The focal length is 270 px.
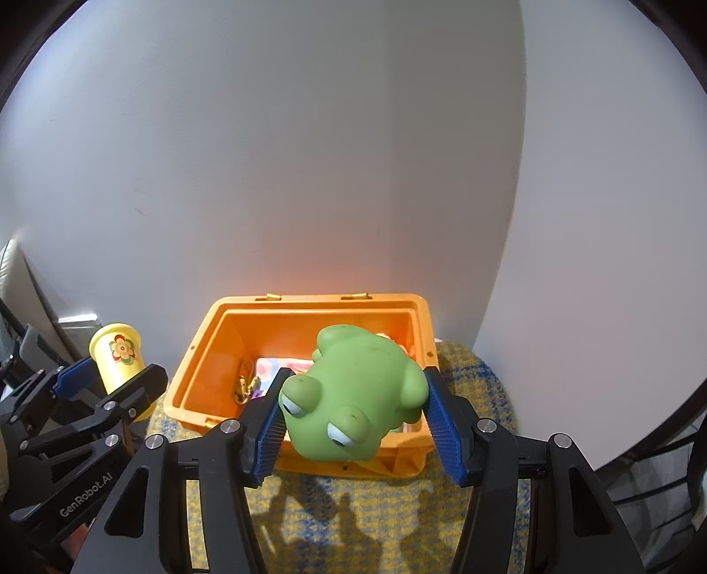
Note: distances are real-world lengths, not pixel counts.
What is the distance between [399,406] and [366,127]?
324 millimetres

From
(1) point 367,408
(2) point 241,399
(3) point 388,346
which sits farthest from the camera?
(2) point 241,399

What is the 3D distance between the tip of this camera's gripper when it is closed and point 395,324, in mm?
247

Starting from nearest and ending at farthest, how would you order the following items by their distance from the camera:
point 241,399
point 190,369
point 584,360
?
1. point 584,360
2. point 190,369
3. point 241,399

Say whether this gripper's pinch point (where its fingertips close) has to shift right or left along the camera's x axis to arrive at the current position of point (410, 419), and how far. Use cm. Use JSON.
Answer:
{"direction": "right", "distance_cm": 2.2}

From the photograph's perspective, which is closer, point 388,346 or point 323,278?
point 388,346

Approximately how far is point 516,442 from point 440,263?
0.381 metres

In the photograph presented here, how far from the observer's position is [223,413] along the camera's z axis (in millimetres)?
328

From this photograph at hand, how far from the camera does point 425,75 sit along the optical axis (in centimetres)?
24.6

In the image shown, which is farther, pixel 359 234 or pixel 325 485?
pixel 359 234

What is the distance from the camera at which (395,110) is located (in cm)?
28.0

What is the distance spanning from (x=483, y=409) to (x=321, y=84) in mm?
512

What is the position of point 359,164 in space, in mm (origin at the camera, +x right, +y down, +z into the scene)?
(4, -173, 328)

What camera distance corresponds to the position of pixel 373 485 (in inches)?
11.35

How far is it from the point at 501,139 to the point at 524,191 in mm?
84

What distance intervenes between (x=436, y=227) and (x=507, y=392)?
301 millimetres

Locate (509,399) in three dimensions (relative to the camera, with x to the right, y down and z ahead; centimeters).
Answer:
(25.8, 17.4, 37.9)

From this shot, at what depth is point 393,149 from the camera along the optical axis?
315 millimetres

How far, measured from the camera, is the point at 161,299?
45.4cm

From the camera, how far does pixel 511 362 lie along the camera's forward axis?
38.8cm

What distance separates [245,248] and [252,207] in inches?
2.84

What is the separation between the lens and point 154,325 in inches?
19.62

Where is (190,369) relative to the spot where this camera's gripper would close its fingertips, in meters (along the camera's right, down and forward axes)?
(-0.205, 0.054, 0.150)

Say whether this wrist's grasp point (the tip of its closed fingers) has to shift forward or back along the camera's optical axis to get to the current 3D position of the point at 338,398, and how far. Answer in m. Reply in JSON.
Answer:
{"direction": "back", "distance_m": 0.041}

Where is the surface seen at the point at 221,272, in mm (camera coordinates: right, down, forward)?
(-232, -40, 424)

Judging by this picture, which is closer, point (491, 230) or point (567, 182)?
point (567, 182)

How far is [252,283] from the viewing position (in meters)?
0.438
